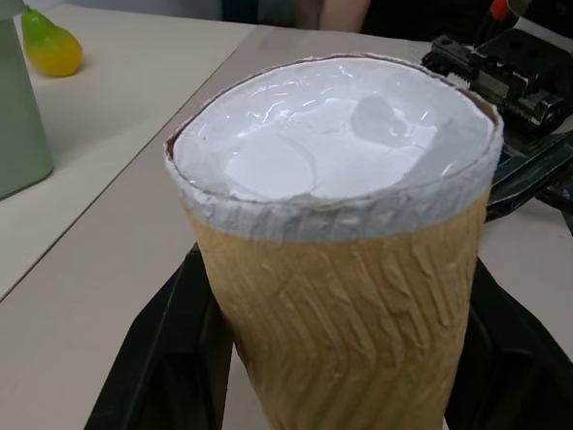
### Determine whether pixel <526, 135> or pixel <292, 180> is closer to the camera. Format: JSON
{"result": "pixel <292, 180>"}

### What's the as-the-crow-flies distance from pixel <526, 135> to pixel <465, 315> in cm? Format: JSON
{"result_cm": 15.0}

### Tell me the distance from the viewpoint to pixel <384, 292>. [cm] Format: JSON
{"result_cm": 5.4}

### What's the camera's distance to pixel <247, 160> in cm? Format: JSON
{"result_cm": 6.7}

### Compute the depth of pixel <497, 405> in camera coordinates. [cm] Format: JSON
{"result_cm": 6.0}

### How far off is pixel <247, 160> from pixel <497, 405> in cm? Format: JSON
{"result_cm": 5.8}

